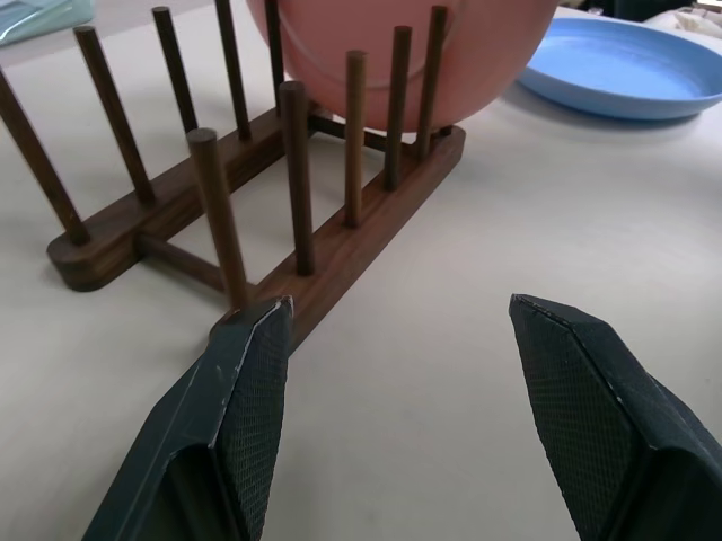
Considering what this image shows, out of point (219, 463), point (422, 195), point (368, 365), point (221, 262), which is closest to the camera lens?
point (219, 463)

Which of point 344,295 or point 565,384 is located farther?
point 344,295

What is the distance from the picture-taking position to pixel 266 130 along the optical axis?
27.5cm

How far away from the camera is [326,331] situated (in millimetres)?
189

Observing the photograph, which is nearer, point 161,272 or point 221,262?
point 221,262

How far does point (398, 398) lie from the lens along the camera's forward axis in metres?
0.165

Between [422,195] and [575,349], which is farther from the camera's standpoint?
[422,195]

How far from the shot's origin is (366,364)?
0.581 ft

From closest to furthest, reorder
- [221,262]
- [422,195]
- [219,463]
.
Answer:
[219,463] < [221,262] < [422,195]

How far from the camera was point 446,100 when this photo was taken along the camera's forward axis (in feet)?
0.779

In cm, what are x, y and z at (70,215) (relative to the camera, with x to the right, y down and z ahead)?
(-11.9, -2.3, 18.0)

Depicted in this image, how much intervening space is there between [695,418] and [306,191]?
124 millimetres

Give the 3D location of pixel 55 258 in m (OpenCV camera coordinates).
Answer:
(-0.129, -0.006, 0.185)

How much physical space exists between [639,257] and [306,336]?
6.91 inches

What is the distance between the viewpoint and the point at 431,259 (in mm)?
223

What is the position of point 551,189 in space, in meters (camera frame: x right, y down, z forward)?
(0.116, -0.051, 0.271)

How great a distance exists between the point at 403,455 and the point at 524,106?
12.09 inches

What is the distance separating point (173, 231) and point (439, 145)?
154 millimetres

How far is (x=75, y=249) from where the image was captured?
0.614 ft

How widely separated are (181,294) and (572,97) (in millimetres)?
310

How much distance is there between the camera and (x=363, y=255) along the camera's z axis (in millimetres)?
205

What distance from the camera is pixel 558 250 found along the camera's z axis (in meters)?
0.230

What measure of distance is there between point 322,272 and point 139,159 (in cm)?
10.2
